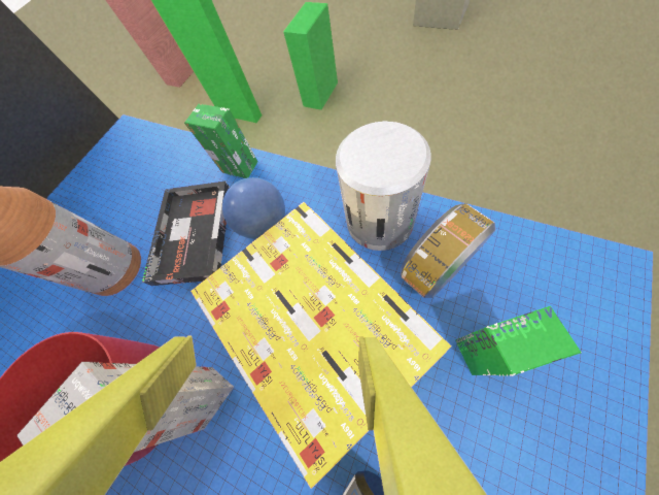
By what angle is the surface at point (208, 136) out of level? around 90 deg
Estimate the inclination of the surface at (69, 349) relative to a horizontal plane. around 89 deg
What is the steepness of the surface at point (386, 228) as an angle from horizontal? around 90 deg
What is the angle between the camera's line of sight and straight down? around 26 deg
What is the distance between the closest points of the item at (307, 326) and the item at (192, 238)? around 1.6 cm
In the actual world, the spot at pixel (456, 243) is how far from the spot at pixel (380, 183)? around 7.2 cm
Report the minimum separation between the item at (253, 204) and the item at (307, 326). around 0.4 cm
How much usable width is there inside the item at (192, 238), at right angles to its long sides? around 7.0 cm
